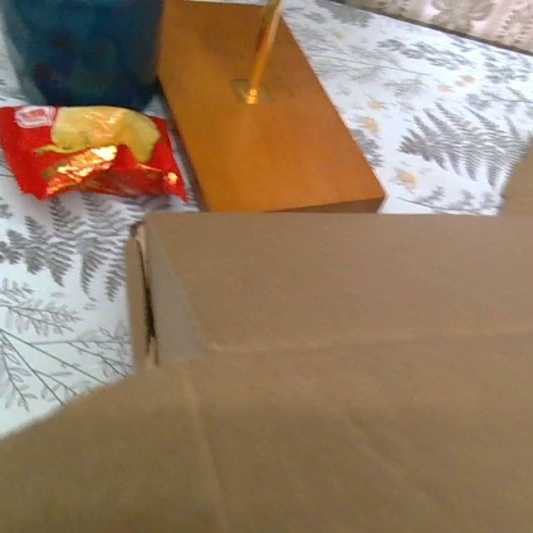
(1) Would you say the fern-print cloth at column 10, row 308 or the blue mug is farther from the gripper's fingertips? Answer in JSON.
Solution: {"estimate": "blue mug"}
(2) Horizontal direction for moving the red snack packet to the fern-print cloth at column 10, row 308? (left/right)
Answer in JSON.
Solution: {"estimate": "left"}
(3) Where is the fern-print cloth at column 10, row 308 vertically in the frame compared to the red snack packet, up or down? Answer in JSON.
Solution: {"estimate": "down"}
